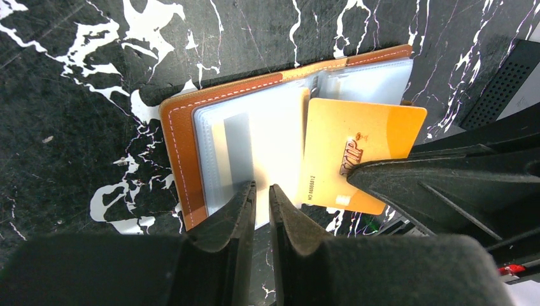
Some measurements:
Operator: Next: the open holder at column 178, row 146 or the card at column 363, row 146, which is closer to the camera?
Robot: the open holder
Operator: what's the real distance the table at column 76, row 76 to the open holder at column 178, row 146
Answer in mm.
Robot: approximately 43 millimeters
Operator: What is the distance between the camera and the spot at column 255, row 244 in mm?
Robot: approximately 204 millimeters
Operator: Figure out whether the spot at column 211, row 175 or the table at column 76, row 76 is nearer the camera.
Robot: the table at column 76, row 76
